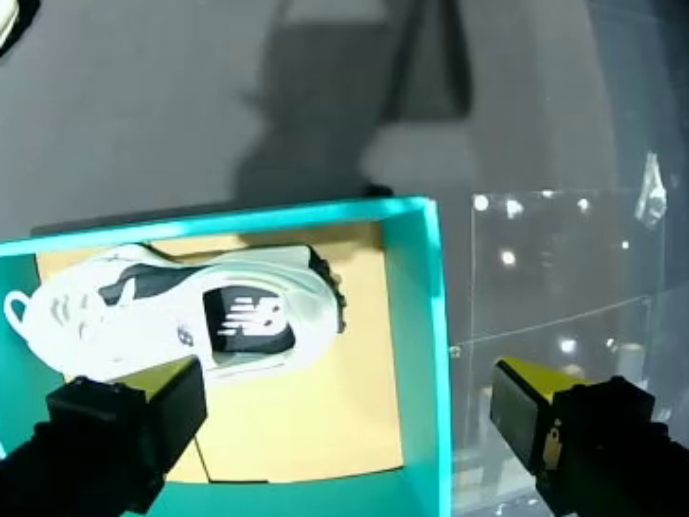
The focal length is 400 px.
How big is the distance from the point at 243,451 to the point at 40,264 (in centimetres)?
28.2

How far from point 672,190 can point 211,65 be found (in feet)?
5.510

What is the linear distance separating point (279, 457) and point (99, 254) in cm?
26.5

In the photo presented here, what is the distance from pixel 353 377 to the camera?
0.371m

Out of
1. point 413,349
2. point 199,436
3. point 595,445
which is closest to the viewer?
point 595,445

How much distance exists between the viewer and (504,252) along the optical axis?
1.222 ft

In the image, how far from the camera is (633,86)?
1115 millimetres

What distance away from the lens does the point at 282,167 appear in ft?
1.124

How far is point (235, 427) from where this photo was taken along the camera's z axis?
0.367m

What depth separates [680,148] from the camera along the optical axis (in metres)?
1.169

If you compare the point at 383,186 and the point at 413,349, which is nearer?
the point at 413,349

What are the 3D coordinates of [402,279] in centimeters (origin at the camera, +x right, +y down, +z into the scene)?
(4.3, 1.6, 30.0)

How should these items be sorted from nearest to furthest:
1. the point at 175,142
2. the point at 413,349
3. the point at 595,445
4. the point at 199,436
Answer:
the point at 595,445 < the point at 413,349 < the point at 175,142 < the point at 199,436

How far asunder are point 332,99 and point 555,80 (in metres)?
0.241

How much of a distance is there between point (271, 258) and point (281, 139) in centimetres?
10.6

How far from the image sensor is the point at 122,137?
324 millimetres

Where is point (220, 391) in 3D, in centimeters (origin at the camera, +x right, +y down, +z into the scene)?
(-12.0, 12.9, 36.1)

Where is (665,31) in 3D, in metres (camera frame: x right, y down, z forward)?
(1.382, -0.946, 1.094)

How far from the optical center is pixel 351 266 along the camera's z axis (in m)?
0.356

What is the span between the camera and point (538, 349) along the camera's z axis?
0.392 metres

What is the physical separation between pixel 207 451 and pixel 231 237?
22.8cm

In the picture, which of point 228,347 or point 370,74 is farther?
point 370,74

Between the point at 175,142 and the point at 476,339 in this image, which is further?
the point at 476,339
